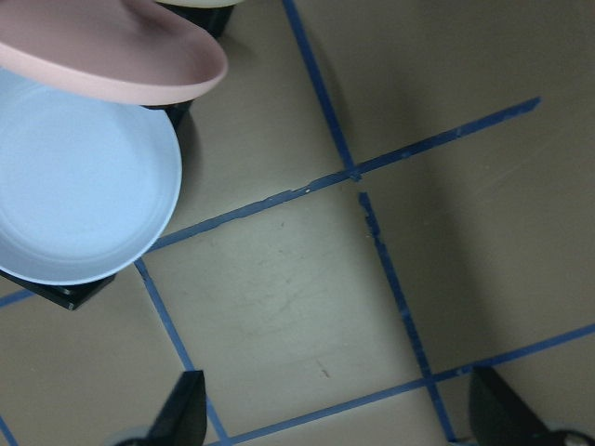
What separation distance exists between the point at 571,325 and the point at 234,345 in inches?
13.91

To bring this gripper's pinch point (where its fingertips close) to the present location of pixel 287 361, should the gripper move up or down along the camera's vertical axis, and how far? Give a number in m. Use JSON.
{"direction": "down", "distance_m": 0.091}

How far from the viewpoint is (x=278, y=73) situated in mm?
401

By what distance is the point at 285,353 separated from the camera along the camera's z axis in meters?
0.465

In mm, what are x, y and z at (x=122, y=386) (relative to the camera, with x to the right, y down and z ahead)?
(-198, 180, 481)

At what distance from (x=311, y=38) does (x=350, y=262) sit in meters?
0.217

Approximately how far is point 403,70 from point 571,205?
21.1 centimetres

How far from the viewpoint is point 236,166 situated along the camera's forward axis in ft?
1.386

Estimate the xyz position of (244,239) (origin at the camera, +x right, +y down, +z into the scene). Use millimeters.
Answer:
(-56, 15, 438)

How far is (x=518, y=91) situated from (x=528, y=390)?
0.313m

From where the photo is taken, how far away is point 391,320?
0.452 m

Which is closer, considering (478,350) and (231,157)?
(231,157)

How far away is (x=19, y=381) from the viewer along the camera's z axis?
0.484 metres

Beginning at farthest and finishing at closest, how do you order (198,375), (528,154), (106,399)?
(106,399)
(528,154)
(198,375)

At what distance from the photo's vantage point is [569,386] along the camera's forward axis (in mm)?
462

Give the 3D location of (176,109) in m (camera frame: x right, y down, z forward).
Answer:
(-0.116, -0.109, 0.405)

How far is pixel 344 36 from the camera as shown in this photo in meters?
0.391

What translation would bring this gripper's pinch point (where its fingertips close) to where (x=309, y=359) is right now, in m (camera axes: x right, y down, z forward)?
(-0.003, 0.088, 0.306)

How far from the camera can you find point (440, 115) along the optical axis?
40.4cm

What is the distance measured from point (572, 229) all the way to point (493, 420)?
36.7 centimetres

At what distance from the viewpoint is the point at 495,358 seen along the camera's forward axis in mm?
458

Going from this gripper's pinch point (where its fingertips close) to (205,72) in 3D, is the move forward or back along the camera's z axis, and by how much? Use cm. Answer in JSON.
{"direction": "forward", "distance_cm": 13.0}

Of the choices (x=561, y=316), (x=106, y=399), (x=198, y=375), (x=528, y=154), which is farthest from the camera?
(x=106, y=399)

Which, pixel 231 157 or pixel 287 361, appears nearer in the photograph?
pixel 231 157

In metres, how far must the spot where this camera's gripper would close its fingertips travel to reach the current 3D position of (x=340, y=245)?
0.279

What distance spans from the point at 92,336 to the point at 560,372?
0.505 m

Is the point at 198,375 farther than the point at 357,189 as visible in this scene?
No
